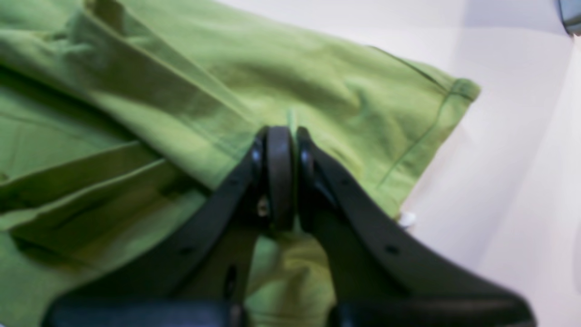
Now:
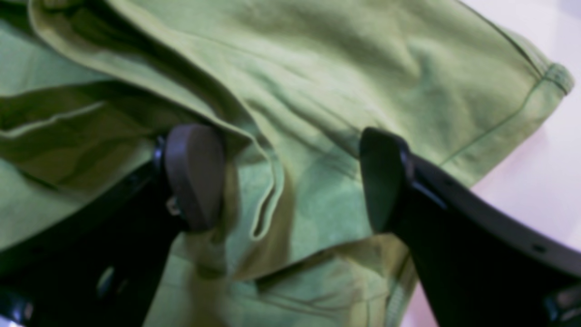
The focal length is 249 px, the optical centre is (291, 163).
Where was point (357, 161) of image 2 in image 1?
hidden
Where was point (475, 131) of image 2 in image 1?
[407, 143]
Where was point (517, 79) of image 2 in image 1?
[429, 98]
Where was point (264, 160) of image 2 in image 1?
hidden
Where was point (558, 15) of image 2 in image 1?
[463, 42]
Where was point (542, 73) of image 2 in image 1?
[448, 90]
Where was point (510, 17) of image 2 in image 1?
[425, 49]
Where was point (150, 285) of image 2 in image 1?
on the gripper
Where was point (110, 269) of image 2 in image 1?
on the gripper
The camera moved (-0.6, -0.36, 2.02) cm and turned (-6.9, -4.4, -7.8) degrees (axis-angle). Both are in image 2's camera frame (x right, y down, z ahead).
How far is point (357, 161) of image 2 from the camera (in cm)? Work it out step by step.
Match in image 1: hidden, so can't triangulate
Depth ≈ 9.8 cm
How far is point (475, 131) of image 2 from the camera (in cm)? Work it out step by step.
Match in image 1: (407, 143)
Lens distortion: small
With the camera's turn undone = (407, 143) rotated by (6.9, 4.4, 7.8) degrees = (437, 129)
Parallax in x = 437 - 475 = -38 px
Pixels from centre = 437 - 291 = 146 px
Depth = (focal length · move right - pixels from centre · move ahead) / parallax = (249 · (-0.6) - 146 · 2.02) / (-38) = (-149.4 - 294.92) / (-38) = -444.32 / (-38) = 11.7 cm
